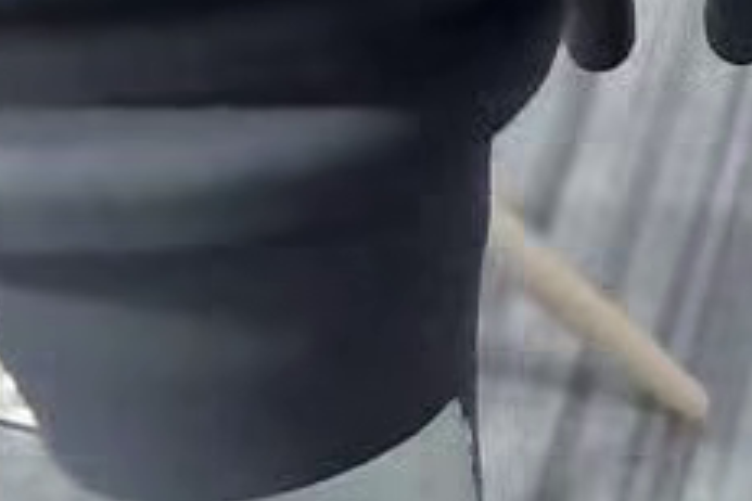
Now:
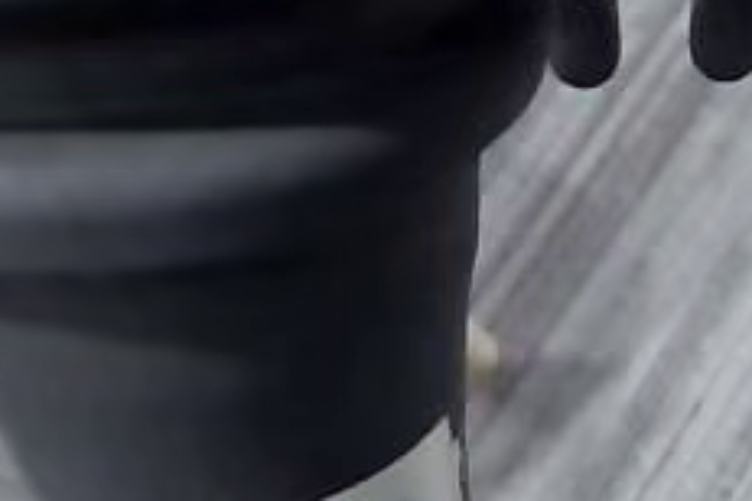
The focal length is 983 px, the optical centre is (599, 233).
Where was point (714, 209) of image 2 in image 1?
out of view
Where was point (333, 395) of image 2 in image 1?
on the gripper
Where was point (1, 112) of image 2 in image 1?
on the gripper
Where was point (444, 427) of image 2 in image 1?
on the gripper
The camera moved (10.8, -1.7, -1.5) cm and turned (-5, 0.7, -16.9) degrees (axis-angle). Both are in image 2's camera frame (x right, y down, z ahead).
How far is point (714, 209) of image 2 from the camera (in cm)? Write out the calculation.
In image 1: out of view, so can't triangulate
Depth by eye ≈ 66.2 cm
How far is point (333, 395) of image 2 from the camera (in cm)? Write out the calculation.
In image 1: it moves with the camera, so can't triangulate
Depth by eye ≈ 5.1 cm
